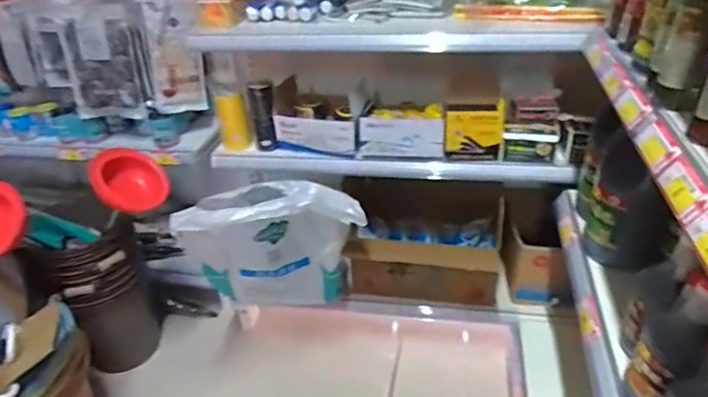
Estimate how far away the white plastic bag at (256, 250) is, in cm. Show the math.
Edges: (168, 220), (368, 221)
Actual size ≈ 45.3 cm
Size in pixels = √((368 − 168)² + (221 − 220)²) = 200 px
Focal length ≈ 520 px
Depth = focal length × actual size / size in pixels = 520 × 45.3 / 200 = 117.8 cm
